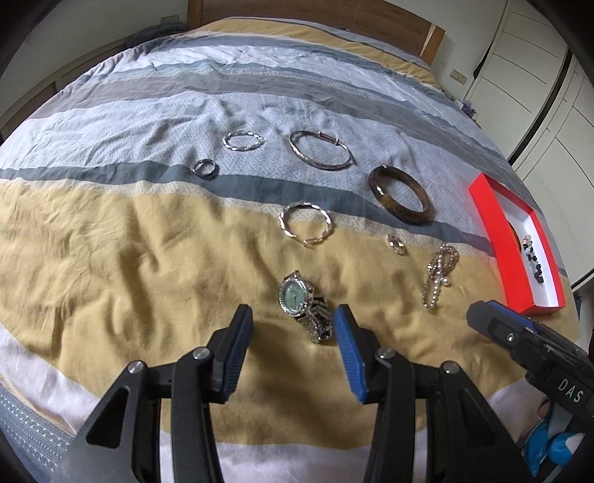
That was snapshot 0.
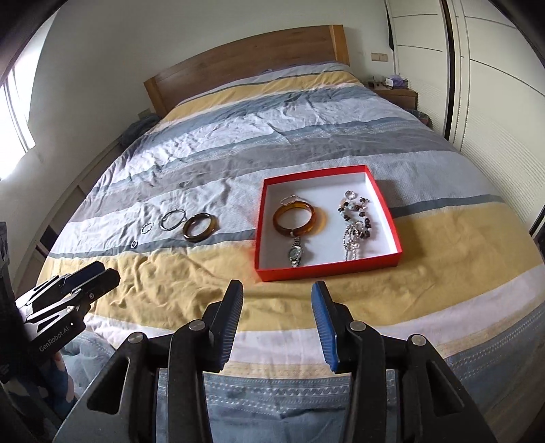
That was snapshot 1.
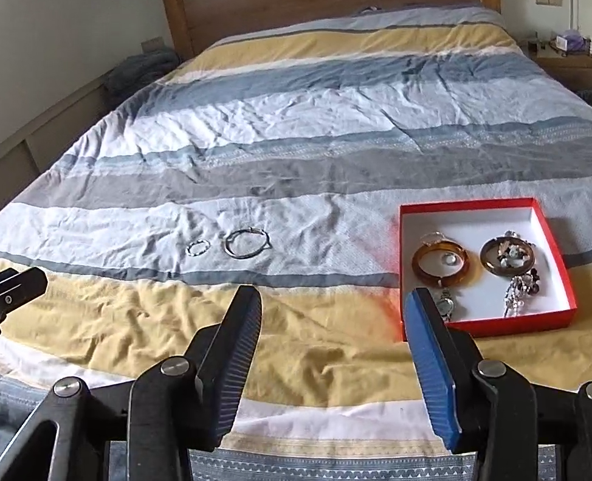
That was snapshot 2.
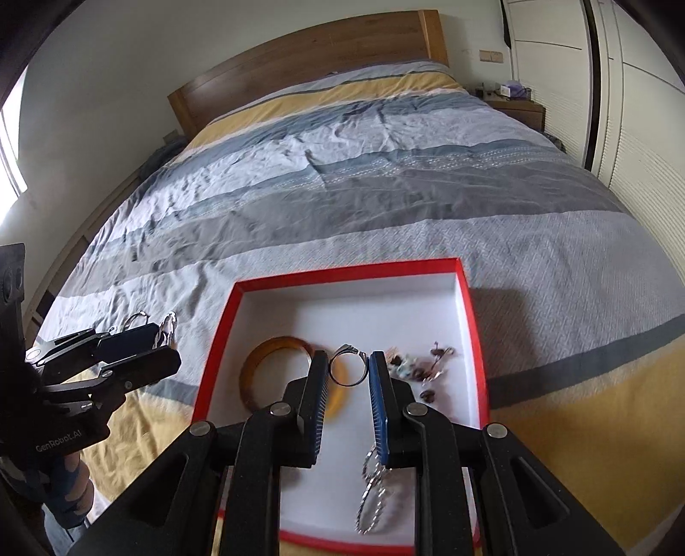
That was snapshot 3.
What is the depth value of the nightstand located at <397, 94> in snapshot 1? About 119.9 cm
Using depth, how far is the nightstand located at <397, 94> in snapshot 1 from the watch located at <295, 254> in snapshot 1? About 170.7 cm
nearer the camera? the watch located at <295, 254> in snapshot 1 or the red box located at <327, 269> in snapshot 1 The red box
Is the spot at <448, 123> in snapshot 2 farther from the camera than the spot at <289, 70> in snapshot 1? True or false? False
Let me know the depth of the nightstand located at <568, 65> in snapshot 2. About 129.7 cm
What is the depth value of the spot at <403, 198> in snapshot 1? About 33.6 cm
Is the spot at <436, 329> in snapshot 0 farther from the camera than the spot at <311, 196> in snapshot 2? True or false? False
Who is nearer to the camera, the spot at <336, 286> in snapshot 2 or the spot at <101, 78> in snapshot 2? The spot at <336, 286> in snapshot 2
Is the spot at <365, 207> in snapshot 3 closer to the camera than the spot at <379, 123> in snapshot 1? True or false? True
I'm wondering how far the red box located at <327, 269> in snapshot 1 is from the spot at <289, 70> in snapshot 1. About 159.0 cm
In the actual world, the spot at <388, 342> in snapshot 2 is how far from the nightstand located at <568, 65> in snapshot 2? About 176.0 cm
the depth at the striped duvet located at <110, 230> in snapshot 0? About 13.1 cm
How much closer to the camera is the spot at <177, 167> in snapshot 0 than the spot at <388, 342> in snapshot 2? 22.7 cm
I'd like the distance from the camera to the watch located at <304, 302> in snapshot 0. About 12.8 cm
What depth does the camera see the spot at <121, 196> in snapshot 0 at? About 15.0 cm
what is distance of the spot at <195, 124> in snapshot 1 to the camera About 103.8 cm
